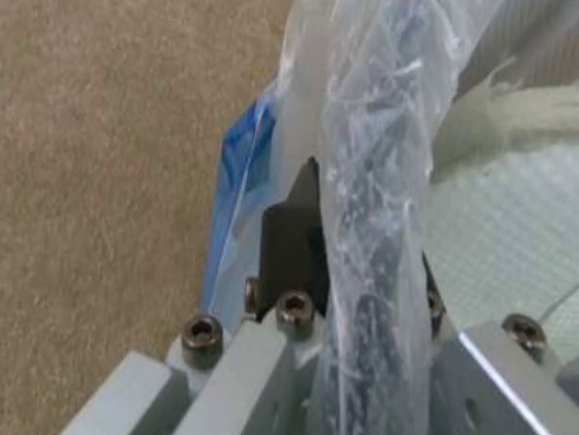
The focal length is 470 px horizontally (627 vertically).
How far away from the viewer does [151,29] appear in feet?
1.29

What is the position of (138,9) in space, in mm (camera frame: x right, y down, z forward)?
(-130, -134, 394)

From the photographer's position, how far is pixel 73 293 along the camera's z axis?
1.109 feet

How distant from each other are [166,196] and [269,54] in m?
0.14

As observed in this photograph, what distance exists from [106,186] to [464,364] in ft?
1.06

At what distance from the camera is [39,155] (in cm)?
34.9

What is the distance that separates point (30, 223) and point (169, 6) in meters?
0.18

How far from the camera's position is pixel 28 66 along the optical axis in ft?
1.18

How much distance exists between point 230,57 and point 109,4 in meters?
0.11

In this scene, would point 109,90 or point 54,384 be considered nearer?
point 54,384

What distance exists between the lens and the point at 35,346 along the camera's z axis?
0.32 m

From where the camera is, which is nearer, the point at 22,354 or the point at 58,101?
the point at 22,354

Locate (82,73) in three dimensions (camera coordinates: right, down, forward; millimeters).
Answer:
(-167, -87, 370)

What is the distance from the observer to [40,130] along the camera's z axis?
352 mm

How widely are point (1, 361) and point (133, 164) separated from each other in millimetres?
138

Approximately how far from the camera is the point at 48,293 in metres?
0.33

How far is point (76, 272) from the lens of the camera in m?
0.34

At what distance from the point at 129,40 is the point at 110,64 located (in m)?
0.02

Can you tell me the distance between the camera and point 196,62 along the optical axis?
1.309ft

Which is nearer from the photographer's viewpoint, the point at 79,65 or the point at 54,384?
the point at 54,384

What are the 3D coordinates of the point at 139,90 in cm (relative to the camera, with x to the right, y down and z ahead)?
(-12.4, -7.9, 38.0)
